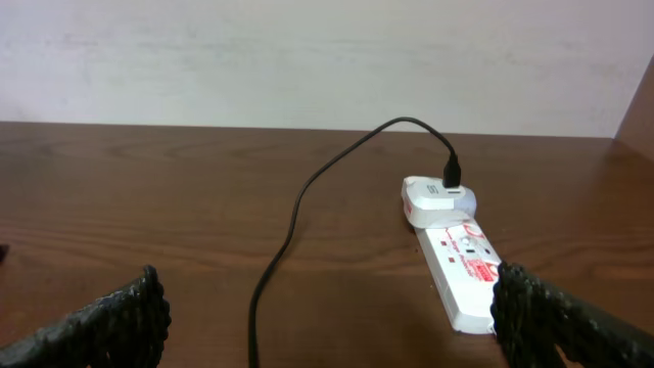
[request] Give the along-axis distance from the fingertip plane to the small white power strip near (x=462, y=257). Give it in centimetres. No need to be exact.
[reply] 18
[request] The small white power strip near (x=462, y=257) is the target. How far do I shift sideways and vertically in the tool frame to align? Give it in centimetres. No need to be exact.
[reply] right: 13, down: 12
